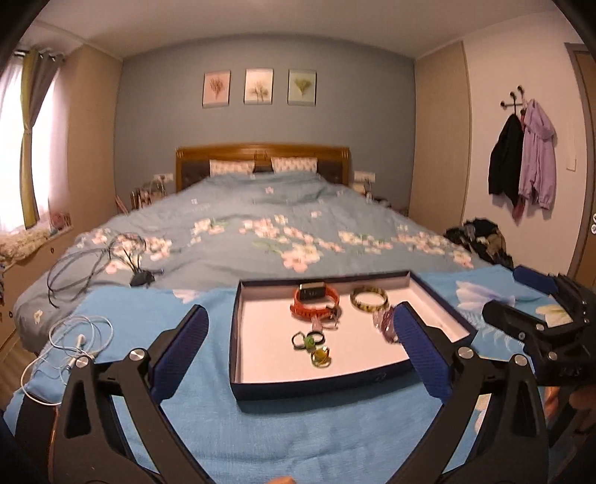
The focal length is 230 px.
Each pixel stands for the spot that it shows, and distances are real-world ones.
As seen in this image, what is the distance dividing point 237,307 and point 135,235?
843 millimetres

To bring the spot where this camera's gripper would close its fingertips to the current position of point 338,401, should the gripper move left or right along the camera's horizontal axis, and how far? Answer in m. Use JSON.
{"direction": "right", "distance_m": 0.037}

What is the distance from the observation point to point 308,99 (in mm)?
2079

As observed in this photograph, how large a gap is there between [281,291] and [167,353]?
281mm

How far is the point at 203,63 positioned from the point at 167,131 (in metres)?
0.866

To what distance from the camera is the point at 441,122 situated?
182.1 cm

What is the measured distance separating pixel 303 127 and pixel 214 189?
116.1cm

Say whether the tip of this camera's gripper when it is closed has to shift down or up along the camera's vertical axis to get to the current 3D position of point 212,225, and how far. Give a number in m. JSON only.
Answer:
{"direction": "up", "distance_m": 0.094}

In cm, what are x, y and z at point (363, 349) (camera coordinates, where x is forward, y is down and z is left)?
(24.9, 13.2, -7.7)

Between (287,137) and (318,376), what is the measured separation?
7.630 ft

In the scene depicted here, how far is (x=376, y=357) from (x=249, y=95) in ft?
8.126

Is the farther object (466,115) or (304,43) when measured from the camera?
(304,43)

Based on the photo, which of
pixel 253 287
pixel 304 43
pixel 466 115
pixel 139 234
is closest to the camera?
pixel 253 287

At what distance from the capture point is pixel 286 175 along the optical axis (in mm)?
1979

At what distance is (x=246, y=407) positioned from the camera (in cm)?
16.7

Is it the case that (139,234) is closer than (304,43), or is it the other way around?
(139,234)

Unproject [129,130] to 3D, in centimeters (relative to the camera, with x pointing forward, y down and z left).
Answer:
(188.4, -128.8, 200.5)

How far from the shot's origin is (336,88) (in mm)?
2060

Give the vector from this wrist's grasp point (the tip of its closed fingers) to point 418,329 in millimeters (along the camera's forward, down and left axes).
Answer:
(-49, 2, -49)

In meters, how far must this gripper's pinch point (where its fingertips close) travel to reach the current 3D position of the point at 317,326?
0.169

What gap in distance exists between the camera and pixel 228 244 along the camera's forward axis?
25.05 inches

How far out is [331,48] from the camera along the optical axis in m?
1.877

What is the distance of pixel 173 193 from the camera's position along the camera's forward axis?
2.222 meters

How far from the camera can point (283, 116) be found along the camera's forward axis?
2115 mm

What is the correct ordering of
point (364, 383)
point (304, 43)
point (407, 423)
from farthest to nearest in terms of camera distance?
point (304, 43), point (364, 383), point (407, 423)

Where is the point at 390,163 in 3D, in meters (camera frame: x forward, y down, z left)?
(2.409, -0.892, -1.045)

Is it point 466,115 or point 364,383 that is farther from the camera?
point 466,115
